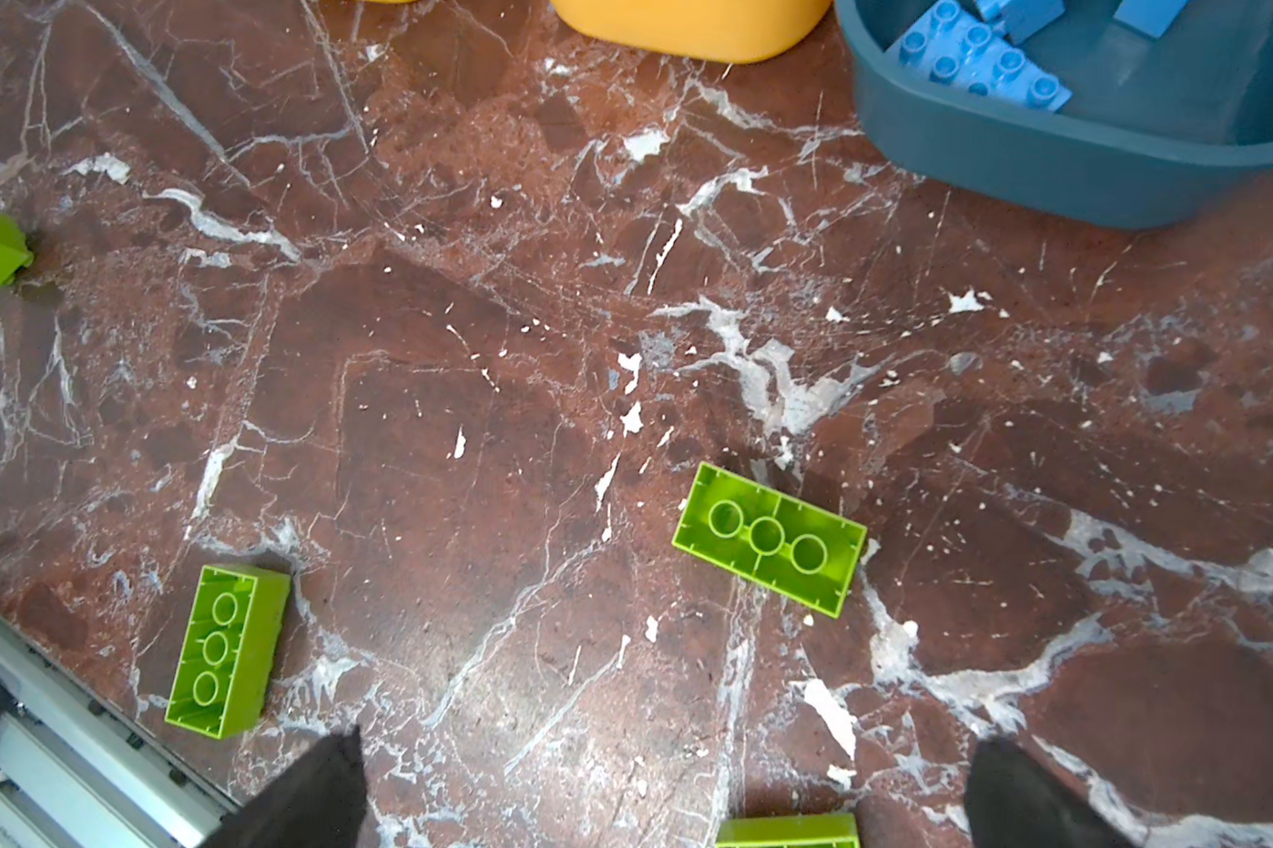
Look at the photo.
In the frame, is the smaller green brick at x=748, y=529 to the right or to the left of the green lego at x=239, y=600?
right
Is the smaller green brick at x=748, y=529 broader than 1.7 cm? True or false?
true
